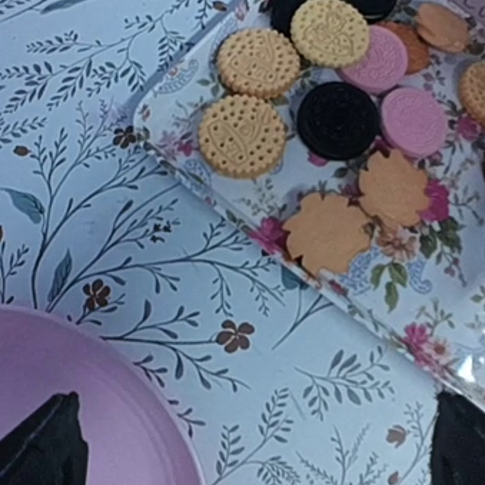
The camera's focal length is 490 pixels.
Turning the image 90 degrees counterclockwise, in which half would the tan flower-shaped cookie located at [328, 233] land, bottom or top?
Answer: Top
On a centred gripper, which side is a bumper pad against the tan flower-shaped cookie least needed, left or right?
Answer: Left
